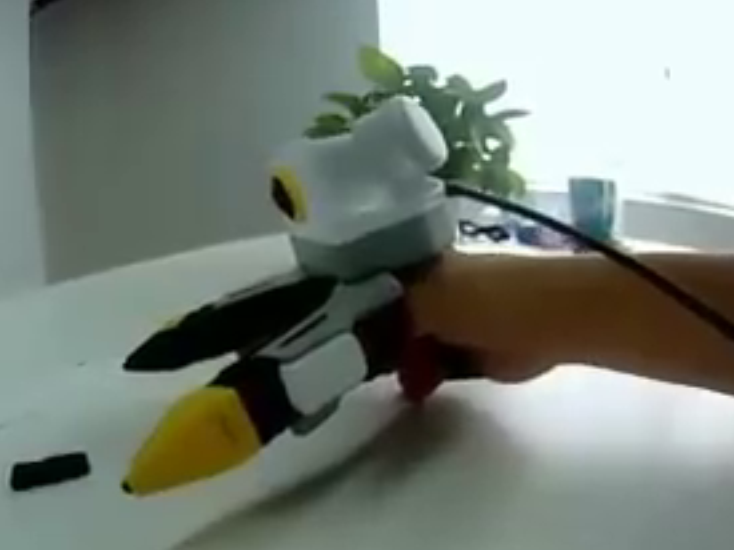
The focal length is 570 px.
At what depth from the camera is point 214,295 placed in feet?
2.18

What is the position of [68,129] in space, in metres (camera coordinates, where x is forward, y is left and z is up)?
(3.164, 1.815, 1.035)

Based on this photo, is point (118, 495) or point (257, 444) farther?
point (118, 495)

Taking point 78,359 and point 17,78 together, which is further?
point 17,78

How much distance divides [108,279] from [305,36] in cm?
207.4

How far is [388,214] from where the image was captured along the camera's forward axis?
0.25 metres

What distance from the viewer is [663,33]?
1996 millimetres

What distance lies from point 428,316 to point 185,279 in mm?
601

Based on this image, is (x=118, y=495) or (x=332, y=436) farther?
(x=332, y=436)

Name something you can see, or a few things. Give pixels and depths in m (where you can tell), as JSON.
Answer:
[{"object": "potted plant", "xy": [433, 100]}, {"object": "buckle", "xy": [49, 473], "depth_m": 0.226}]

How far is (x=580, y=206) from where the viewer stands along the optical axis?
3.159 ft

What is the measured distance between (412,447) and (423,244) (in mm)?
97

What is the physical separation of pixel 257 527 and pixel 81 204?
3511mm

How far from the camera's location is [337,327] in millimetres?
216

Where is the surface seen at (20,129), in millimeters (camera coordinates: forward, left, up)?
(2637, 1830, 930)

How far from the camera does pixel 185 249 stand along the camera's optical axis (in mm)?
2980

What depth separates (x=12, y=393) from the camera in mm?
352

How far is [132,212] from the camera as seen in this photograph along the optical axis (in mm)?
3066
